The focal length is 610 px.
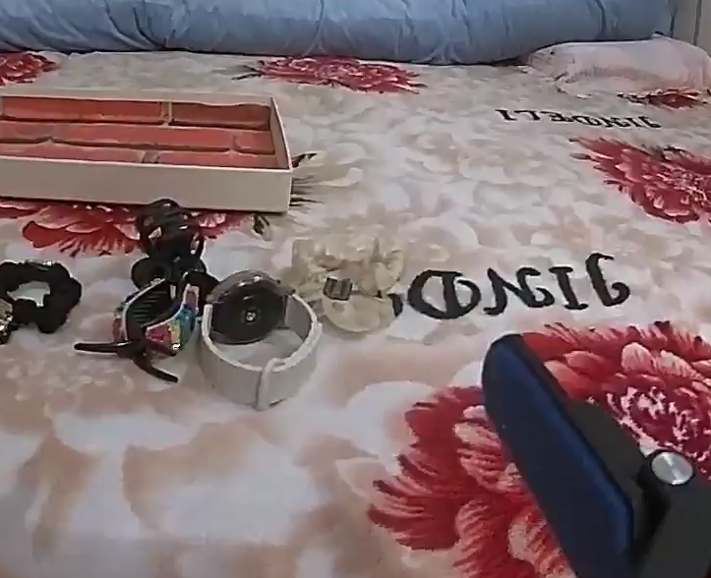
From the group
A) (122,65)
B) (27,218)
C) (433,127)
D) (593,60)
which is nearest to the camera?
(27,218)

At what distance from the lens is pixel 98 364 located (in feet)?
0.899

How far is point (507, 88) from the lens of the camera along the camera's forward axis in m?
0.936

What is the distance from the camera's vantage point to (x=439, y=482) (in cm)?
23.5

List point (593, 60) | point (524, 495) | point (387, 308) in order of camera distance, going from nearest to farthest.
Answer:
point (524, 495) < point (387, 308) < point (593, 60)

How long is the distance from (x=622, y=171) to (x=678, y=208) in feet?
0.335

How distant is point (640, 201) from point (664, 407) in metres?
0.328

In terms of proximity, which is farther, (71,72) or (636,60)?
(636,60)

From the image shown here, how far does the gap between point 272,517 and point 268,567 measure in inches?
0.94

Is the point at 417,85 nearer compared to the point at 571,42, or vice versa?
the point at 417,85

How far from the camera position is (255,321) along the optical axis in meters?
0.318

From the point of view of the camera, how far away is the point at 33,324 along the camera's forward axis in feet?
0.973

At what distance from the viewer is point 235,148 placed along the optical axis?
0.576m

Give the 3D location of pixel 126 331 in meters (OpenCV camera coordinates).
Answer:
(-0.110, 0.023, 0.280)

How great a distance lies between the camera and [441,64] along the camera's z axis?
1.075 m

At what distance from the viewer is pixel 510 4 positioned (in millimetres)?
1023

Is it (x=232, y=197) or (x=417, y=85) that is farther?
(x=417, y=85)

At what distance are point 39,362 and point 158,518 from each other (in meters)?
0.117

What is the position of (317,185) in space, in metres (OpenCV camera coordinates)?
(-0.033, -0.090, 0.523)

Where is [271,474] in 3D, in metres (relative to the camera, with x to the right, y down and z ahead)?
(-0.030, 0.074, 0.231)

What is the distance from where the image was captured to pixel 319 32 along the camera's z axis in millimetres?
1002

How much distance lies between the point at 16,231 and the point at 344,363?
0.258 metres

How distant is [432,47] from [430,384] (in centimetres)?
89.3
